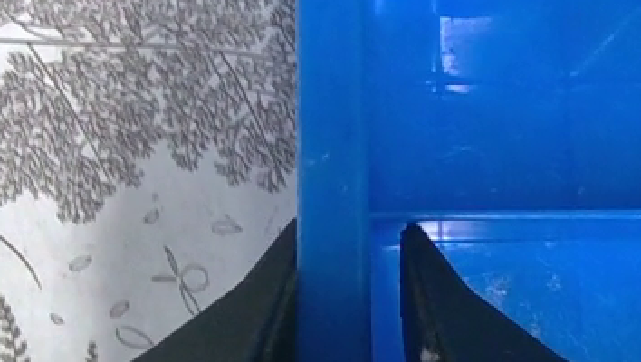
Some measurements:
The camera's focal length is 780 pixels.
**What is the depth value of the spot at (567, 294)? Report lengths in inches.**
7.6

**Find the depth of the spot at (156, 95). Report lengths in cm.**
20.9

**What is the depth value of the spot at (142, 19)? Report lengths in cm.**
21.2

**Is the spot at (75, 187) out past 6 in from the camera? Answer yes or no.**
Yes

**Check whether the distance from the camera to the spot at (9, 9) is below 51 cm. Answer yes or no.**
Yes

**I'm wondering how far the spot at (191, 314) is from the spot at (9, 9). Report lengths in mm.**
96

